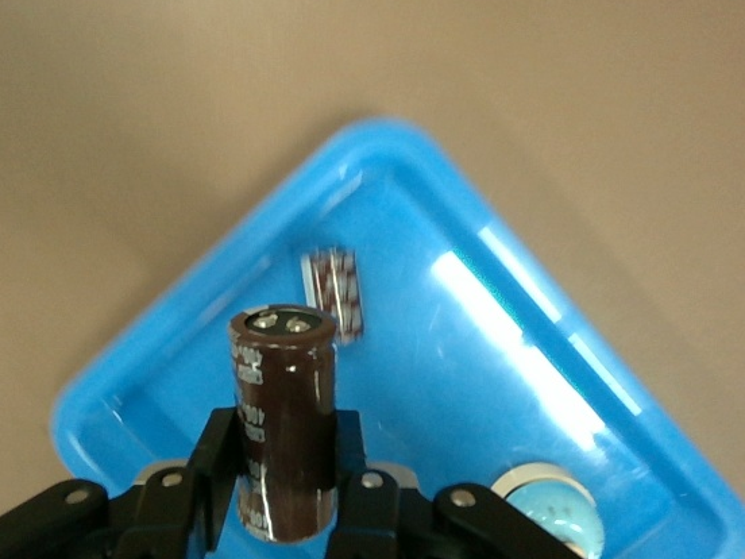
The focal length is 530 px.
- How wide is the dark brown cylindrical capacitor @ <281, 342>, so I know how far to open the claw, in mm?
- 26 mm
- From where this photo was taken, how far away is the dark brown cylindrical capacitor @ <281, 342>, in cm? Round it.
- 13 cm
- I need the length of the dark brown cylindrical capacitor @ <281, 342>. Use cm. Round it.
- 7 cm
